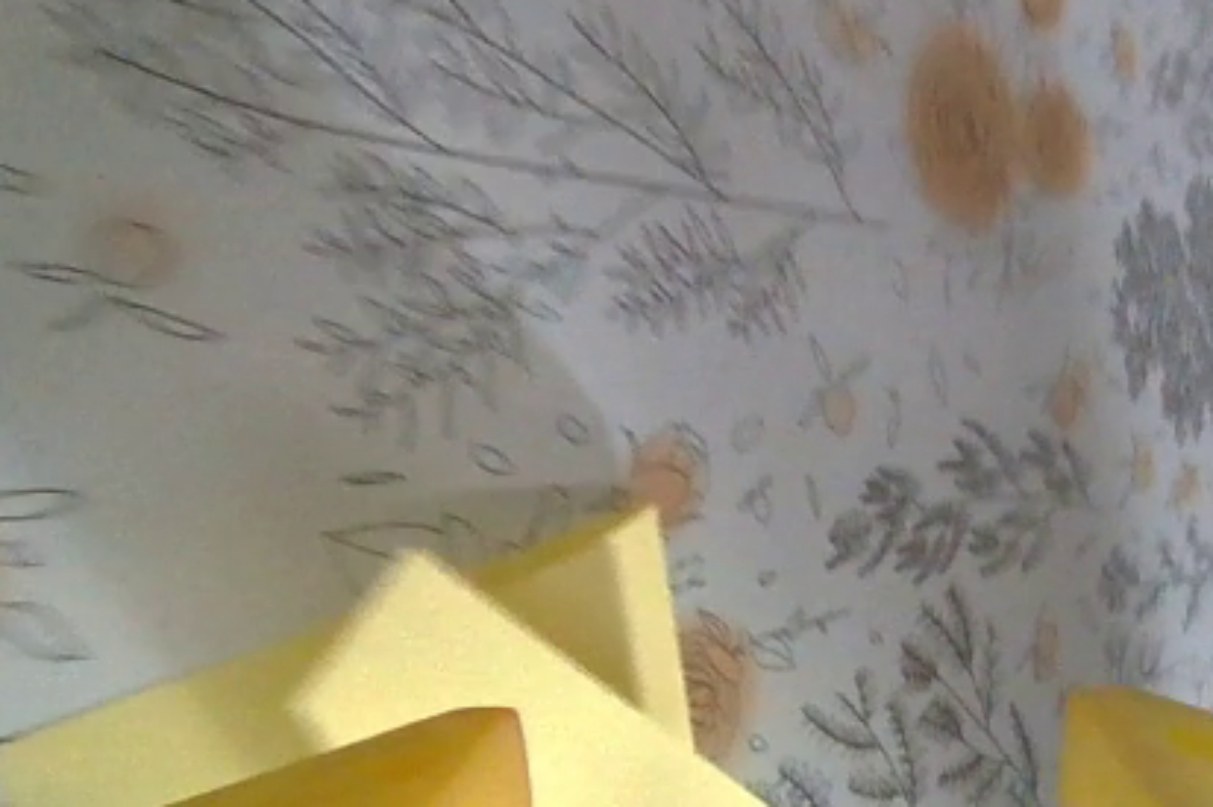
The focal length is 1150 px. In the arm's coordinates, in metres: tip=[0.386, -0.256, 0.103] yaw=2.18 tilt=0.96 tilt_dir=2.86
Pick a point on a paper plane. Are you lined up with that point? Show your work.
Paper plane: pixel (594, 770)
Spot straight below the gripper: (427, 666)
Gap right in the picture ~ 0.027 m
Gap up in the picture ~ -0.019 m
Picture right, in the arm's axes = (cos(yaw), sin(yaw)) = (cos(2.18), sin(2.18)) = (-0.572, 0.820)
Picture up, in the arm's axes = (-sin(yaw), cos(yaw)) = (-0.820, -0.572)
Move = gap right * picture right + gap up * picture up = 0.027 * (-0.572, 0.820) + (-0.019) * (-0.820, -0.572) = (0.000, 0.033) m
New position = tip + move = (0.386, -0.256) + (0.000, 0.033) = (0.386, -0.223) m
Distance to move = sqrt(0.000**2 + 0.033**2) = 0.033 m
Lined up (within 0.02 m)? 0.033 >= 0.02, so no
